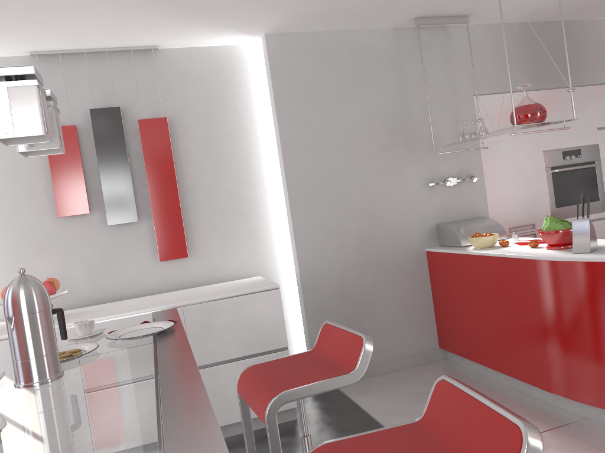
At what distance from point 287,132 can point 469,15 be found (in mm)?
1674

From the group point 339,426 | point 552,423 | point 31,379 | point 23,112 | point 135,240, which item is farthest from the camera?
point 135,240

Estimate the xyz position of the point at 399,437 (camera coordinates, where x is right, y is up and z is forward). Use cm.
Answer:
(24, -52, 129)

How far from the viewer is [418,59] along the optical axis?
4079 mm

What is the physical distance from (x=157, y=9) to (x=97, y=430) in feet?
8.97

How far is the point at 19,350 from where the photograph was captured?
1.26m

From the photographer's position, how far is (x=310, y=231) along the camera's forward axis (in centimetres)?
382

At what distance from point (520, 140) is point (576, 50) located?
991mm

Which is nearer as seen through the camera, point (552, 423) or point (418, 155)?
point (552, 423)

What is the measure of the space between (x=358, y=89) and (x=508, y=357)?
84.6 inches

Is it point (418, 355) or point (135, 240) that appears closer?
point (135, 240)

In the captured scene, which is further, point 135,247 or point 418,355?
point 418,355

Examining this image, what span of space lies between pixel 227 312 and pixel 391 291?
1.40m

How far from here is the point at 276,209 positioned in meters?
3.97

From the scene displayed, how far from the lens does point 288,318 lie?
3988mm

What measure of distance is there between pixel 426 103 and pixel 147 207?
2.26 m

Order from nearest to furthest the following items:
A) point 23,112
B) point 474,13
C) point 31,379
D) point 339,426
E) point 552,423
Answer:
point 23,112 → point 31,379 → point 552,423 → point 339,426 → point 474,13

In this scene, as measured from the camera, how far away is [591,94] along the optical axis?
4.55 meters

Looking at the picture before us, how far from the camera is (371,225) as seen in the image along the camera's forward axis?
13.0 ft

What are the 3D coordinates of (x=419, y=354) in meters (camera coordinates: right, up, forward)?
(0.90, -0.99, 4.05)

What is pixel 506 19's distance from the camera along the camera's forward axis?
4.22m

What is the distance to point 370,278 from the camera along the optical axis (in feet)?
13.0

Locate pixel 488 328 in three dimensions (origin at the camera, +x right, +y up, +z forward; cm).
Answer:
(123, -68, 345)
